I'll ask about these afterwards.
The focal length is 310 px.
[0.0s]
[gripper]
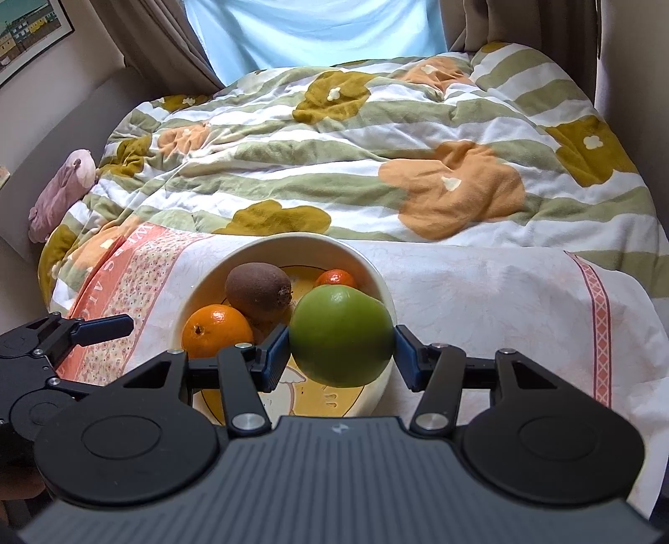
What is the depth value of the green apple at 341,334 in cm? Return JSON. {"result_cm": 11.6}
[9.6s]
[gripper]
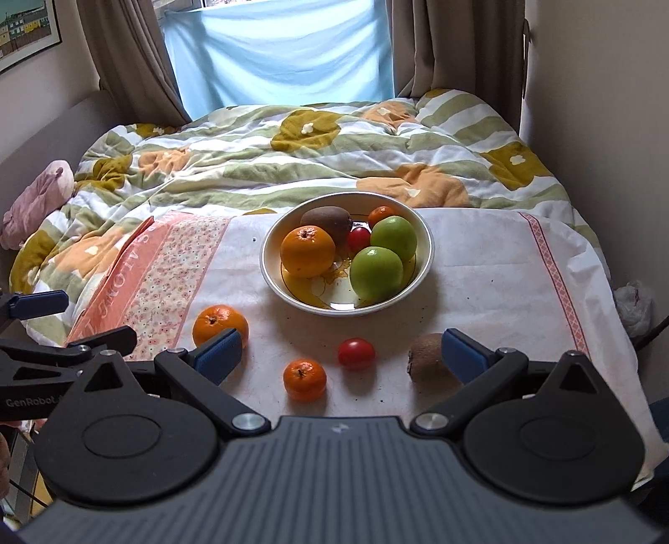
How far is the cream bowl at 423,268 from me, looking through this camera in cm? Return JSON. {"result_cm": 32.0}
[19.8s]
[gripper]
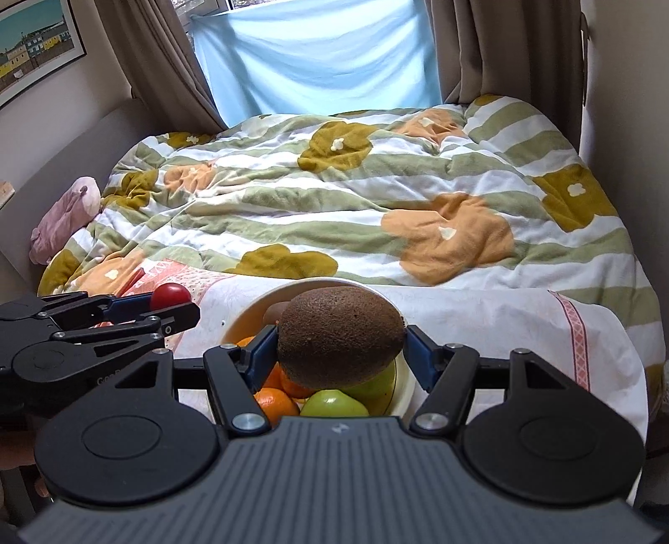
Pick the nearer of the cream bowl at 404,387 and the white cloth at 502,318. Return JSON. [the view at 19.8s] {"result": "cream bowl"}
